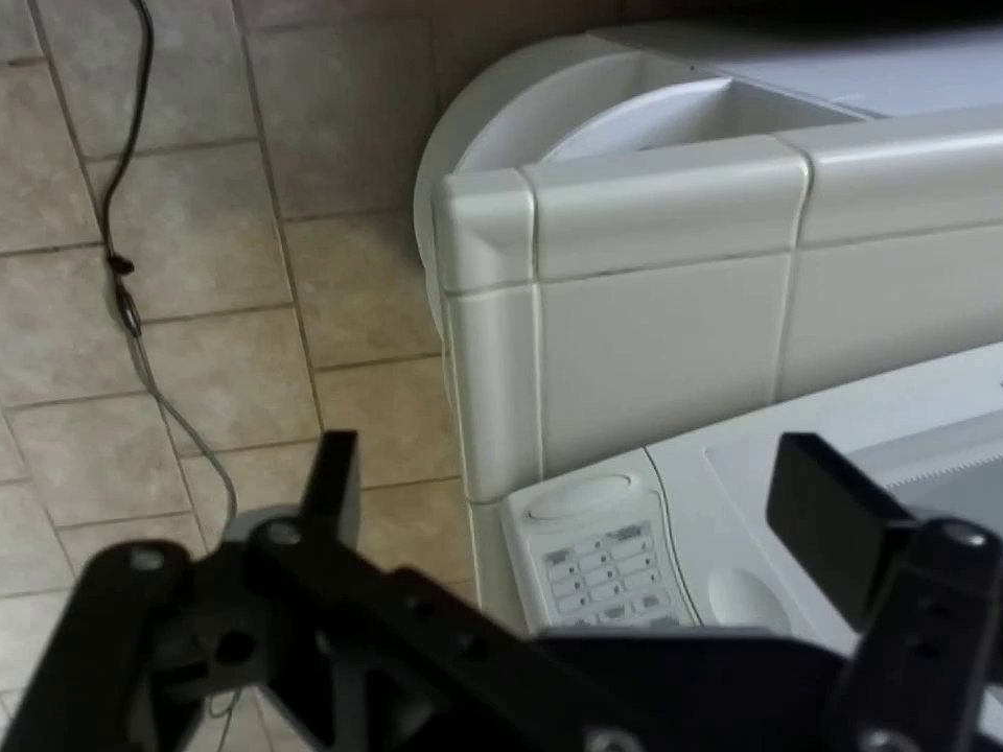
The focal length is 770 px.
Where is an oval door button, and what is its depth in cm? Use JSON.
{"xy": [584, 497], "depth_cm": 47.1}
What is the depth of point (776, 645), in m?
0.094
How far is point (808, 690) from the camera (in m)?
0.086
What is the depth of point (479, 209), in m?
0.422
